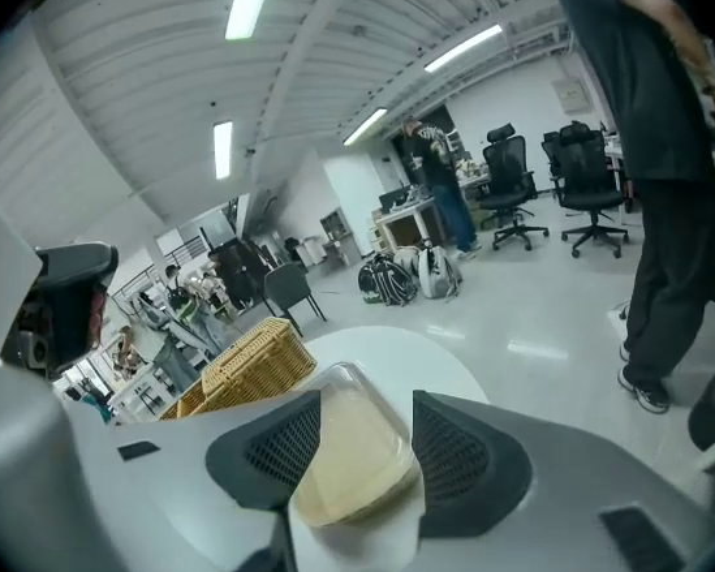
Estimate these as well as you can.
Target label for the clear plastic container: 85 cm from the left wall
what depth is the spot near (x=250, y=356) at
~0.27 m
Find the distance between the spot at (x=291, y=269) and the camera.
~1.93 m
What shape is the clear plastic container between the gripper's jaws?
It is a rectangle with rounded corners.
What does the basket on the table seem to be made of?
Woven wicker
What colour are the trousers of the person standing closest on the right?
Black
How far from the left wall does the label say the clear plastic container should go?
85 cm
Compute the depth of the spot at (x=391, y=312) in camera coordinates.
~1.77 m
How far apart are the spot at (x=291, y=269) and the spot near (x=250, y=356) in real space, point to point?
~1.75 m
